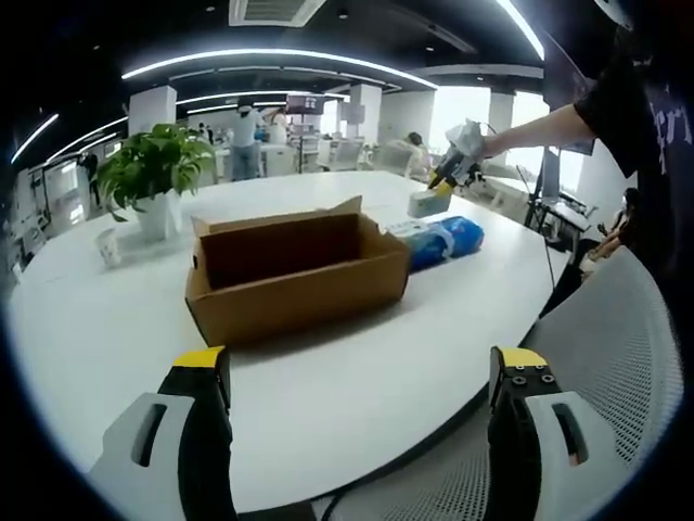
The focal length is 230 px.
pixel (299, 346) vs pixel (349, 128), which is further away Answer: pixel (349, 128)
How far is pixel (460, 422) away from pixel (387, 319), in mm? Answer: ~176 mm
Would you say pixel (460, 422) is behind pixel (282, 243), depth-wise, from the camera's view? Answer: no
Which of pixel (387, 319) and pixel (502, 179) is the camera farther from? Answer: pixel (502, 179)
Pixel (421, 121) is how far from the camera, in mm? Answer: ~5159 mm
